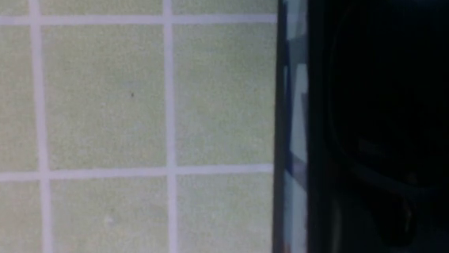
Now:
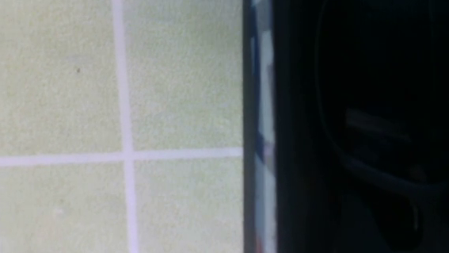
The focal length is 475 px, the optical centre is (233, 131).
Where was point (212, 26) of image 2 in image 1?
[249, 57]
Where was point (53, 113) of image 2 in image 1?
[108, 132]
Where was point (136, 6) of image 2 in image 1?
[184, 39]
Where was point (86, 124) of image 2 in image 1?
[137, 142]
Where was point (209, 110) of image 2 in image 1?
[245, 131]
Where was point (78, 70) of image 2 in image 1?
[131, 95]
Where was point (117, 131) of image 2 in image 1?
[163, 148]
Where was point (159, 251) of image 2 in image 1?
out of view
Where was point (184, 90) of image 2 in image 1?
[223, 112]
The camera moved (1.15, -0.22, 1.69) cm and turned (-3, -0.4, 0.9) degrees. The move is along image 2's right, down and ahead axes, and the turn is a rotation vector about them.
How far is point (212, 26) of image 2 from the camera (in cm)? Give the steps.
Match in image 1: (249, 57)
Lens distortion: small
Without the rotation = (249, 57) rotated by (3, 0.4, -0.9) degrees = (251, 31)
Disparity in x = 251 - 212 = 39 px
Pixels from centre = 251 - 233 = 18 px
Depth = (focal length × move right - pixels from centre × move ahead) / disparity = (475 × 1.15 - 18 × 1.69) / 39 = (546.25 - 30.42) / 39 = 515.83 / 39 = 13.2 cm
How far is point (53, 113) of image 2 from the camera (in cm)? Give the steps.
Match in image 1: (108, 132)
Lens distortion: small
Without the rotation = (108, 132) rotated by (3, 0.4, -0.9) degrees = (111, 109)
Disparity in x = 111 - 53 = 58 px
Pixels from centre = 111 - 233 = -122 px
Depth = (focal length × move right - pixels from centre × move ahead) / disparity = (475 × 1.15 - (-122) × 1.69) / 58 = (546.25 - (-206.18)) / 58 = 752.43 / 58 = 13.0 cm
